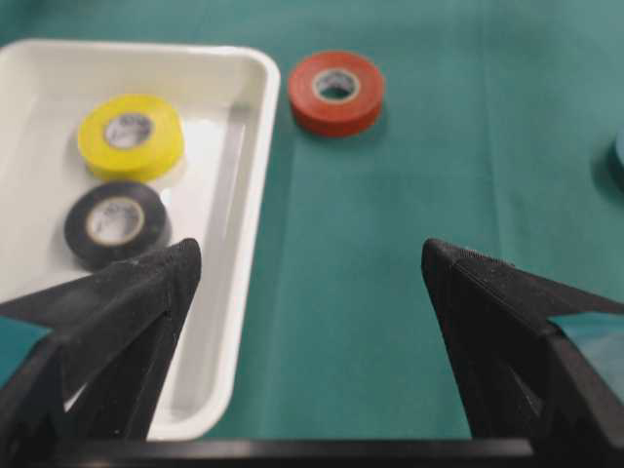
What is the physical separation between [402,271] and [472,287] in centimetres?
29.1

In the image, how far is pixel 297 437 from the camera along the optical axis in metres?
0.362

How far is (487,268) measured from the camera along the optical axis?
13.2cm

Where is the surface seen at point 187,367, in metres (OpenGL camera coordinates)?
(-0.071, -0.085, -0.382)

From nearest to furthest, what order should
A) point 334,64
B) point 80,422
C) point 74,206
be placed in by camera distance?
point 80,422 → point 74,206 → point 334,64

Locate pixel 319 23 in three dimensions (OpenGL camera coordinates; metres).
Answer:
(0.015, 0.181, -0.546)

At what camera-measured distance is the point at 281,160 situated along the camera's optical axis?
1.536 ft

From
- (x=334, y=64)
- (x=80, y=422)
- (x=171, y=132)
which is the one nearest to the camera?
(x=80, y=422)

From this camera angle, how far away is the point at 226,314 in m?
0.355

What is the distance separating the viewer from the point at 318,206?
0.446m

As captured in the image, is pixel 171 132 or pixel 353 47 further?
pixel 353 47

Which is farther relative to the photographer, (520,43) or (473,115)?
(520,43)

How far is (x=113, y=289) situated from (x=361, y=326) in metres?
0.292

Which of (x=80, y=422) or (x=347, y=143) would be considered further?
(x=347, y=143)

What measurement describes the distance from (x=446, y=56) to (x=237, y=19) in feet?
0.610

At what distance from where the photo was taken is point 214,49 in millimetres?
471

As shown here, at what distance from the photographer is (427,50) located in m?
0.526

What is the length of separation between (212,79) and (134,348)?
0.376 meters

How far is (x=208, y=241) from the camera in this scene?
0.429m

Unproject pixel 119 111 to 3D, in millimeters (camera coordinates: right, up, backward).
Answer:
(-138, 89, -468)

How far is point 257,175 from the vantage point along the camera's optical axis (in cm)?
41.0

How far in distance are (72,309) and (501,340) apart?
7.7 centimetres

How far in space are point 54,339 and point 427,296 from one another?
0.335 m
